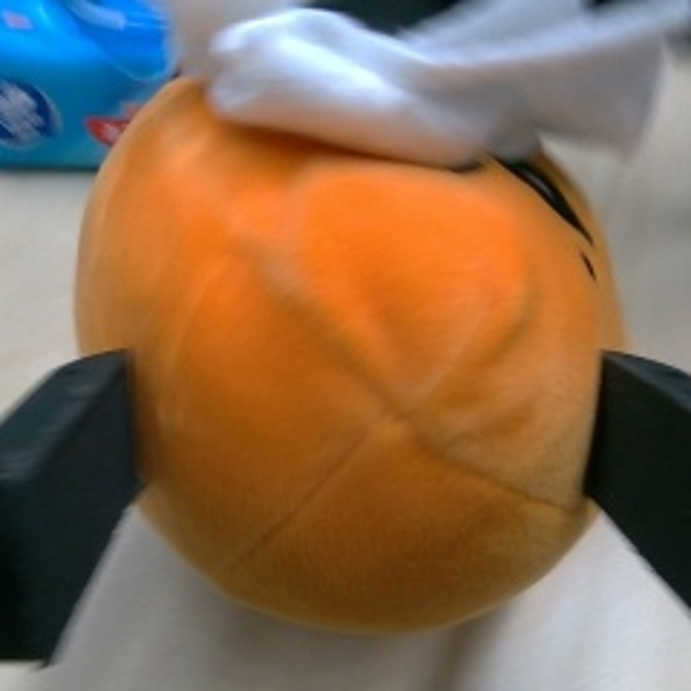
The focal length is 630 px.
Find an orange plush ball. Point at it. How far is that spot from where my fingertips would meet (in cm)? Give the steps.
Where the fingertips would meet: at (358, 387), depth ~ 11.4 cm
Orange plush ball: at (358, 309), depth ~ 7.6 cm
Forward = object depth - fingertip depth = 7.6 - 11.4 = -3.8 cm
Right of the fingertips ~ -0.3 cm
Down from the fingertips ~ -1.2 cm
Distance = sqrt(forward**2 + right**2 + down**2) = sqrt((-3.8)**2 + (-0.3)**2 + (-1.2)**2) = 4.0 cm
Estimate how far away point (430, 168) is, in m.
0.088
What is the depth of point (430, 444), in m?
0.076
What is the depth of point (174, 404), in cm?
8.3
